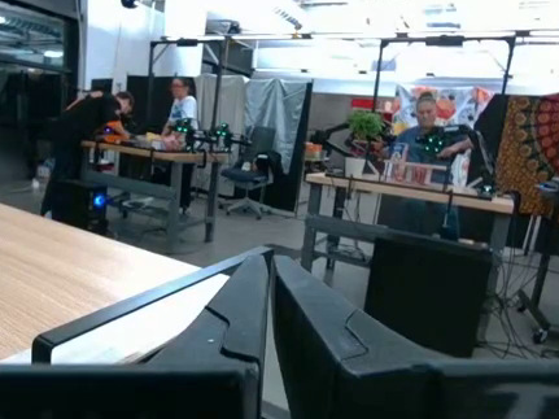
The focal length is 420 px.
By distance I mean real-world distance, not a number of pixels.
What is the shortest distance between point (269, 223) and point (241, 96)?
4.727ft

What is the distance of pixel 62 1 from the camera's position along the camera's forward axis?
14.110 feet

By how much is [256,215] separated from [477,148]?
7.863 ft

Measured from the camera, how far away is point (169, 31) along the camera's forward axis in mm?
4635

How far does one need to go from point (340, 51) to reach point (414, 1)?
0.898 metres

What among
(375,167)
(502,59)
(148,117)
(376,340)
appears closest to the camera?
(376,340)

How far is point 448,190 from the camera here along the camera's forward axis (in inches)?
102.50

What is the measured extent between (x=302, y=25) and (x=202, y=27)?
1.130 meters

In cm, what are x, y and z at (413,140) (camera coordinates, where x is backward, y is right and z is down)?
(-301.2, 91.1, -47.5)

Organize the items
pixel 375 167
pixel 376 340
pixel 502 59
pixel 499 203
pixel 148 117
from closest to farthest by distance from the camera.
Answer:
pixel 376 340 < pixel 499 203 < pixel 375 167 < pixel 148 117 < pixel 502 59

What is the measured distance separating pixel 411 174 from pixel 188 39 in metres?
3.024

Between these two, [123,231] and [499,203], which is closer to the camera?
[499,203]

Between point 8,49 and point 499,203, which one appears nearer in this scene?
point 499,203

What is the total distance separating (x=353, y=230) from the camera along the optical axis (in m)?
2.833

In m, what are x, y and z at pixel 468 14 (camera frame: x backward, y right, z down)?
(-4.288, 1.840, -1.905)

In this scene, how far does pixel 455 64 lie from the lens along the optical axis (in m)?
4.276

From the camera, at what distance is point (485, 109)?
3.132 meters

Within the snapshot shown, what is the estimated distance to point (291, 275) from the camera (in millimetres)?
91

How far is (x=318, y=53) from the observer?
494.7cm

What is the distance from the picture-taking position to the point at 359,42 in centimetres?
485.6

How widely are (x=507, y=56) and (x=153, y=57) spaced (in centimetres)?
354.9

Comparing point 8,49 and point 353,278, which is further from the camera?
point 8,49

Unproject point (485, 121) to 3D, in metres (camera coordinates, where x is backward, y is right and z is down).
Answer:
(-3.124, 1.446, -0.624)
